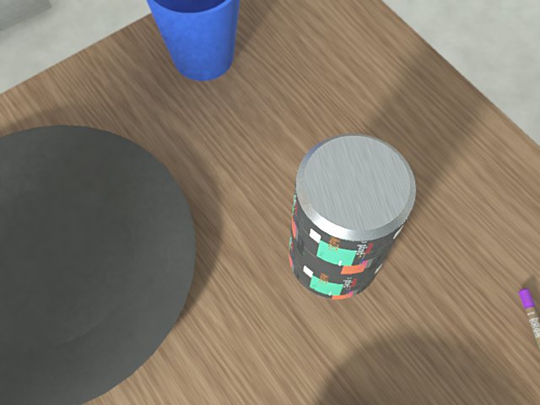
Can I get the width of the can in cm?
About 6.4cm
